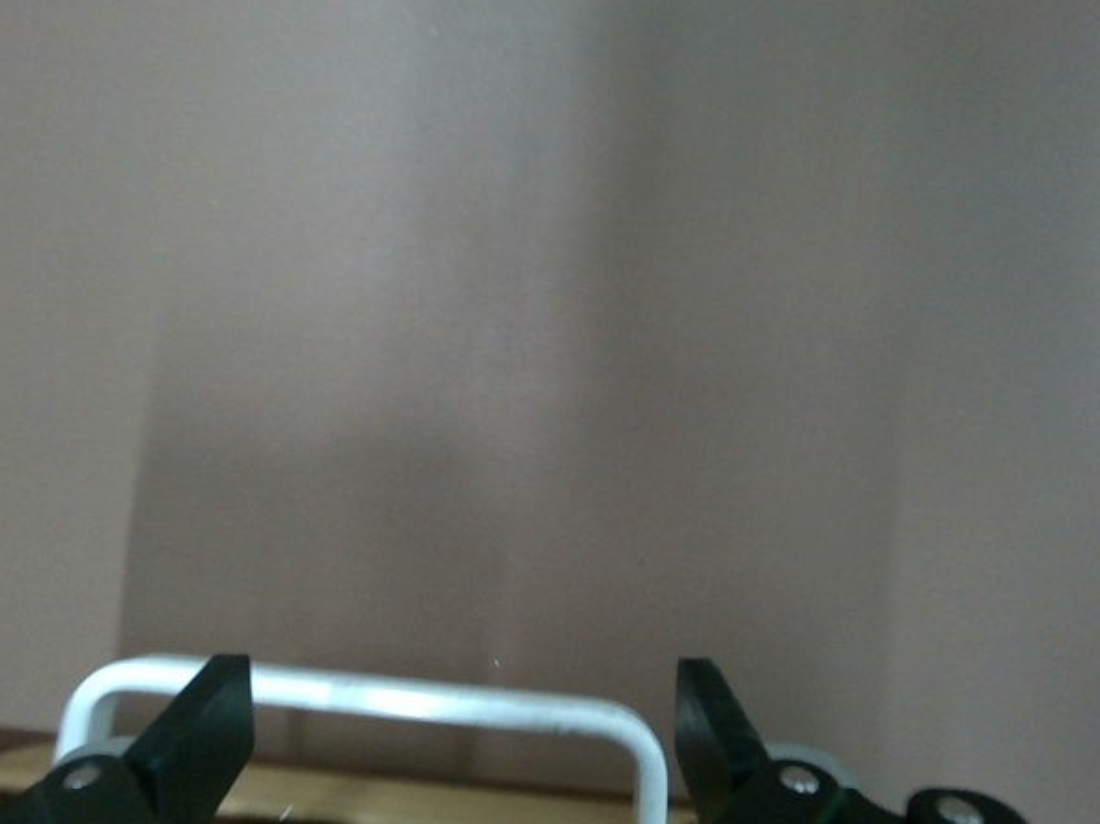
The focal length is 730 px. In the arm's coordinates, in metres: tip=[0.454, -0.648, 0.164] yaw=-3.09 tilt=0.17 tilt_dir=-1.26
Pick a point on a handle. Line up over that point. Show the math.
Handle: at (394, 698)
Going straight down, the gripper lands at: (505, 586)
Error right in the image ≈ -0.026 m
Error up in the image ≈ -0.014 m
Image right, in the arm's axes = (cos(yaw), sin(yaw)) = (cos(-3.09), sin(-3.09)) = (-0.999, -0.052)
Image up, in the arm's axes = (-sin(yaw), cos(yaw)) = (0.052, -0.999)
Move = error right * image right + error up * image up = -0.026 * (-0.999, -0.052) + (-0.014) * (0.052, -0.999) = (0.025, 0.015) m
Goal = tip + move = (0.454, -0.648) + (0.025, 0.015) = (0.479, -0.633) m
Distance to move = sqrt(0.025^2 + 0.015^2) = 0.029 m
Lined up already (within 0.02 m)? 0.029 >= 0.02, so no
